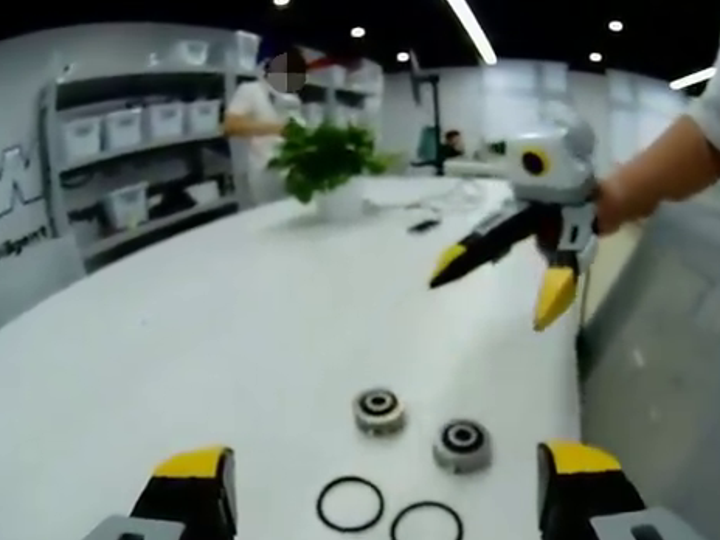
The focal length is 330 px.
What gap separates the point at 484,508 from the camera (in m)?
0.159

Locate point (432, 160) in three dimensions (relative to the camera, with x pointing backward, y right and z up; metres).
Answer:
(-2.078, 0.469, 0.734)

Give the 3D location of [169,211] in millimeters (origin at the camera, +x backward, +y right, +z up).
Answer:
(-2128, -1401, 451)

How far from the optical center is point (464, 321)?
0.378 meters

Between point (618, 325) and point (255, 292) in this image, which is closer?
point (618, 325)

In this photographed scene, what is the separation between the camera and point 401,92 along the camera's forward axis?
195.12 inches

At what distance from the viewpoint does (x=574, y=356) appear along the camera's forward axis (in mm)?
287

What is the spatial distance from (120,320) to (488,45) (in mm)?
5172

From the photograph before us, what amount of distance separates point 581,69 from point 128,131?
5762mm

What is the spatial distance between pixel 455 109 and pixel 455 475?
5.656 m

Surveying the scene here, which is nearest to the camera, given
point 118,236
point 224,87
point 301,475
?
point 301,475

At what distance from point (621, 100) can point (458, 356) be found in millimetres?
5693

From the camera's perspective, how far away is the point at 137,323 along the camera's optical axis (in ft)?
1.469

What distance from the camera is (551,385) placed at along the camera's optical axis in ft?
0.835

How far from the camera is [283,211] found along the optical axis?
121.7 cm

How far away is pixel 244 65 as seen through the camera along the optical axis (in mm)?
2307

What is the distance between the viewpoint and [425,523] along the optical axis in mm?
156

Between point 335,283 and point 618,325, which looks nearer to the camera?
point 618,325

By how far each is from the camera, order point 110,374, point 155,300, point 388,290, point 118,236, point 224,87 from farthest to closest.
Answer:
point 224,87, point 118,236, point 155,300, point 388,290, point 110,374

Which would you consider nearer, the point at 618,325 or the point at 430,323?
the point at 618,325

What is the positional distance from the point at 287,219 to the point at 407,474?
941 mm

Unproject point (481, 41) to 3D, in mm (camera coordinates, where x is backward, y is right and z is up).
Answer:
(-3548, 1600, 3221)

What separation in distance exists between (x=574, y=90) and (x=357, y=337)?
5584mm
